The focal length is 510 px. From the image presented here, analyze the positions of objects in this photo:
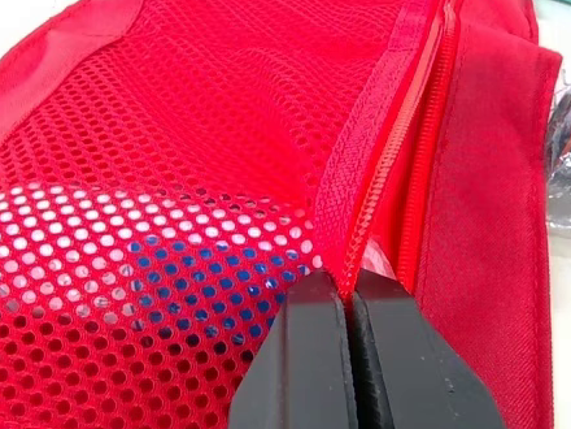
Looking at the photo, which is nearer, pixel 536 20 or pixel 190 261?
pixel 190 261

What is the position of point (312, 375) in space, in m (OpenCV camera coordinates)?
(0.003, 0.020, 0.064)

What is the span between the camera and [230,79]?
0.149m

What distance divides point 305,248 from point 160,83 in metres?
0.072

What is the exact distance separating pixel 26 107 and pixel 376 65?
104 millimetres

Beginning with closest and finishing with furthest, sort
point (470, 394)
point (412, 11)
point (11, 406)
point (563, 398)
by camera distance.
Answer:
point (470, 394) → point (11, 406) → point (563, 398) → point (412, 11)

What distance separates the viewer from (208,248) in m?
0.110

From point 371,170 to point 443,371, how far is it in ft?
0.205

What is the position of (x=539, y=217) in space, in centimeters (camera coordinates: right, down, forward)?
(7.8, 0.1, 15.4)

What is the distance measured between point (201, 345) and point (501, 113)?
12.7 centimetres

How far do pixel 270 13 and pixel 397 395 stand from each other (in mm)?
150

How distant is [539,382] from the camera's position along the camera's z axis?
0.127m

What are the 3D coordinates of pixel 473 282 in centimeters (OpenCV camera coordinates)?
(5.1, 1.8, 13.6)

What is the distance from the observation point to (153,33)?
16.6 cm

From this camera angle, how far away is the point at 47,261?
108 millimetres

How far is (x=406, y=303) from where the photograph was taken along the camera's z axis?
7.5 cm

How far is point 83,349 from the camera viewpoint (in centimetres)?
10.0

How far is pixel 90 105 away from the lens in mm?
141

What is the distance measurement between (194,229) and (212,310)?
1.9cm

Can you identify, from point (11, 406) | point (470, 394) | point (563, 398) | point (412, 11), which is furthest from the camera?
point (412, 11)

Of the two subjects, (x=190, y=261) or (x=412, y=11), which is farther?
(x=412, y=11)

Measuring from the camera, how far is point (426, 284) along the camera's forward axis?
0.127m

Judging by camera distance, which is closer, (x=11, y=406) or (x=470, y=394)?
(x=470, y=394)
